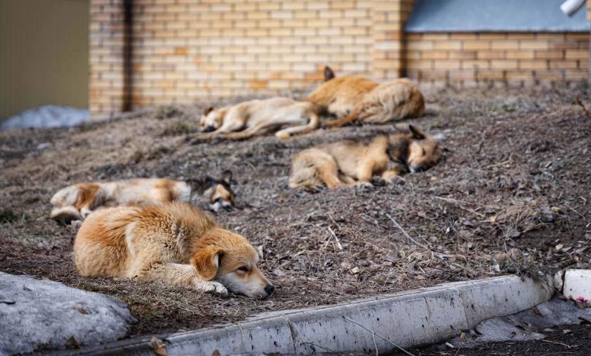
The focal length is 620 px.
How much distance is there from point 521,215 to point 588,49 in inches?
297

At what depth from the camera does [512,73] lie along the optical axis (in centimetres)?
1275

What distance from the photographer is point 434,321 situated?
4.61m

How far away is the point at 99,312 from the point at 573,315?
12.9 feet

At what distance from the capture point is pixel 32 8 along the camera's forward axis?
1942cm

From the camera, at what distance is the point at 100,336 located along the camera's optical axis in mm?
3371

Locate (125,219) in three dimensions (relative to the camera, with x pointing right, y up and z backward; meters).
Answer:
(-1.39, -0.34, -5.04)

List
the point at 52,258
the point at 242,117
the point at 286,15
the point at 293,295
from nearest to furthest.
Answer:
the point at 293,295
the point at 52,258
the point at 242,117
the point at 286,15

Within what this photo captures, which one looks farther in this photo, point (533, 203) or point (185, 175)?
point (185, 175)

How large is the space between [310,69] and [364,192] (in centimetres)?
693

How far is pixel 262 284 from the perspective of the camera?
184 inches

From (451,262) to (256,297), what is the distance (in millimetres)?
2105

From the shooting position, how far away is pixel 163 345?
328cm

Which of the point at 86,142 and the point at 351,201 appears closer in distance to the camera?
the point at 351,201

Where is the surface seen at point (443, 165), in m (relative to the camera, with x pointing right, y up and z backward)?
(1.99, 0.17, -8.36)

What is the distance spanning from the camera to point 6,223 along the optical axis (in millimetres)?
7801

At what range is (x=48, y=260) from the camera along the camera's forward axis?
5.90 m

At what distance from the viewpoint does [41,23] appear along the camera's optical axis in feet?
64.8

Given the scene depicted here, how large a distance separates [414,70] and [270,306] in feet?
32.6

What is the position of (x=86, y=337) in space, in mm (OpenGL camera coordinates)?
(-1123, -857, -3334)

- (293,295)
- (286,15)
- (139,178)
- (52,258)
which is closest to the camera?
(293,295)

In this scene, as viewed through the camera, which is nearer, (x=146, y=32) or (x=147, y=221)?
(x=147, y=221)

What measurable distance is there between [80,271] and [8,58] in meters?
16.1
